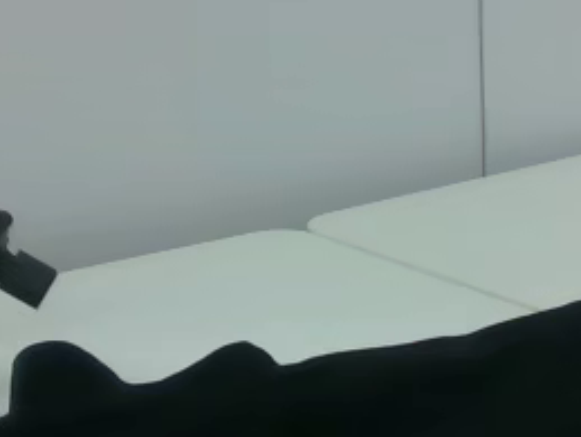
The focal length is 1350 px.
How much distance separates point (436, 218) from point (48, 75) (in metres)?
0.27

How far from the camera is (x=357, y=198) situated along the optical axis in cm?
98.2

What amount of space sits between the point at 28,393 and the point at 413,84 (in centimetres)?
47.3

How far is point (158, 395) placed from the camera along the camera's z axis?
0.58 m

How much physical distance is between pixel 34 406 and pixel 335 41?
446mm

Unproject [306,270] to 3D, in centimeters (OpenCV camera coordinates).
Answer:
(0.9, 3.1, 80.4)

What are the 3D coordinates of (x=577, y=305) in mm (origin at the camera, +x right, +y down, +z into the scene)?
(145, 44, 687)

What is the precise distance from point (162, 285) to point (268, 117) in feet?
0.63

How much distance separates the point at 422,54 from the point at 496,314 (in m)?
0.33

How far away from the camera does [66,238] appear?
894 millimetres

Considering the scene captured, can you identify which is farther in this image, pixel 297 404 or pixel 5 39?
pixel 5 39

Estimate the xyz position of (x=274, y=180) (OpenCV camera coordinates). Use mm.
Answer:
(-11, -27, 950)

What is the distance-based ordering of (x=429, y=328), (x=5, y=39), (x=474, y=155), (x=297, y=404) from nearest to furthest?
(x=297, y=404) < (x=429, y=328) < (x=5, y=39) < (x=474, y=155)

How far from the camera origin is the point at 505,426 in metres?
0.55

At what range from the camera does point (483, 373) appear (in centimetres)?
60.1

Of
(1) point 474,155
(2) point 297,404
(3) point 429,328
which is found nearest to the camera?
(2) point 297,404

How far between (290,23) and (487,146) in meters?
0.19

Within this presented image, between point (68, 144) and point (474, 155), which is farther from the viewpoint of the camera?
point (474, 155)

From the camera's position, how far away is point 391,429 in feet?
1.76

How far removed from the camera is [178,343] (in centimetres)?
69.1

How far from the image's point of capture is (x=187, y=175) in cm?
92.1

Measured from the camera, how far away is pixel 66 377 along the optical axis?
0.59 metres
